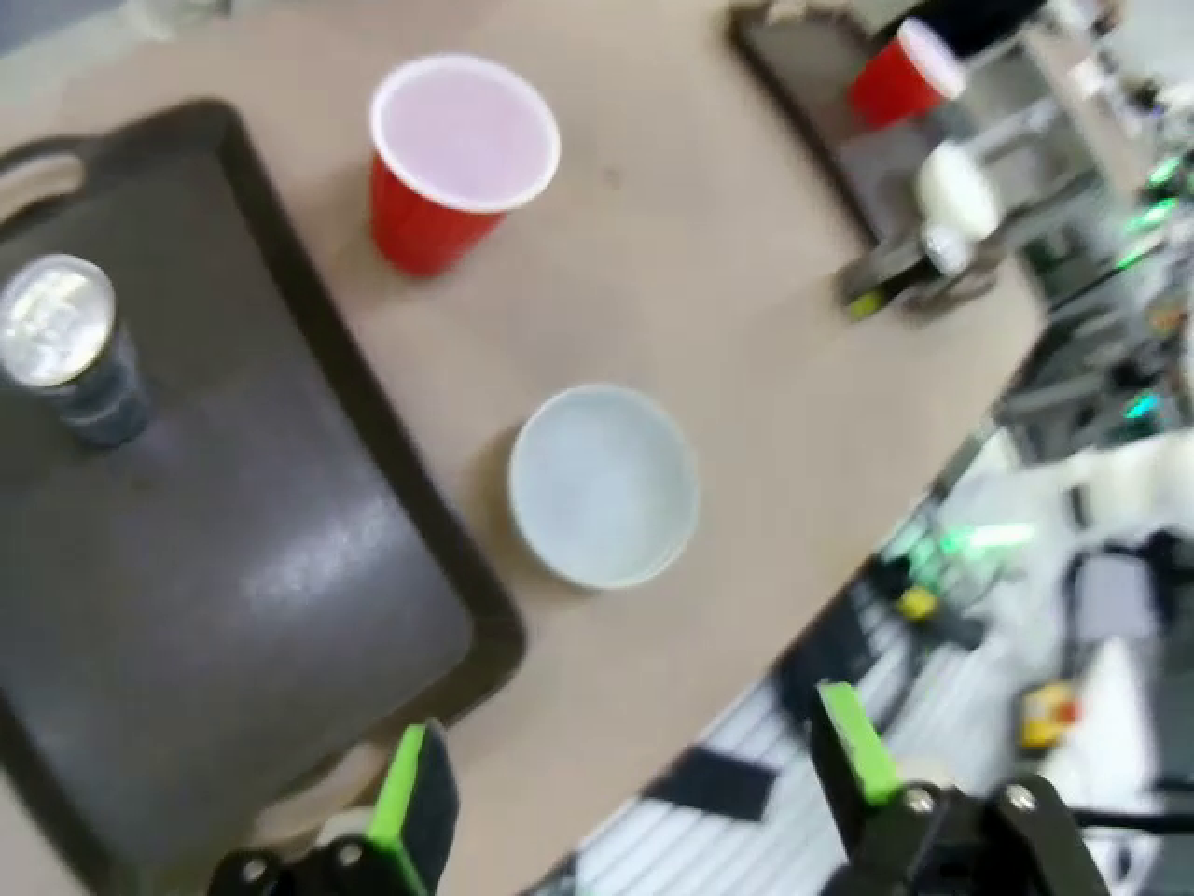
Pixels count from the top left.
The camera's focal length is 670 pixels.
What's the grasp width for the white bowl located at column 607, row 486? Give it in cm. Tell me briefly. Answer: I'd estimate 11.6 cm.
Tell me how far it is between the dark grey can located at column 73, row 357 and the red cup located at column 458, row 157. Give it in cm. Tell me briefly. Answer: 21.0 cm
distance camera the dark grey can located at column 73, row 357
Give it in cm. Tell me briefly. Answer: Close to 18.3 cm.
